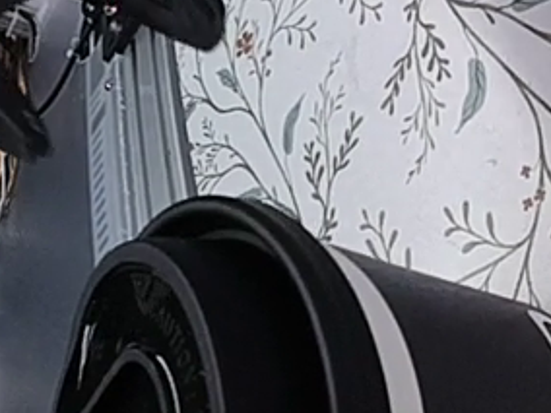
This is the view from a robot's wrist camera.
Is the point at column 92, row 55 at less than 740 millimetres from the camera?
yep

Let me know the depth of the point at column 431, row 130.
233 millimetres

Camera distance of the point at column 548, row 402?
141 millimetres

